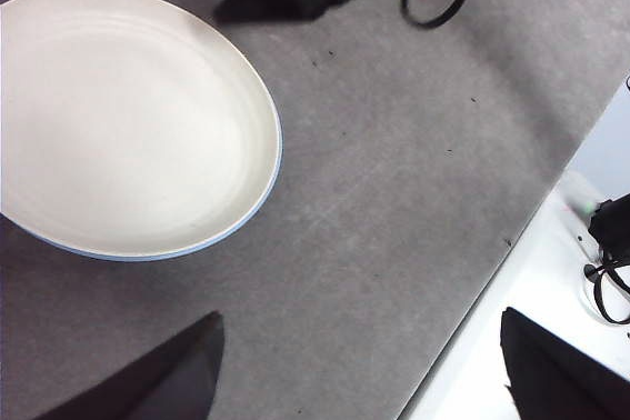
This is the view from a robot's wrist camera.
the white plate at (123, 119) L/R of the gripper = left
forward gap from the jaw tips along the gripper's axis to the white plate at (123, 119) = 22.8 centimeters
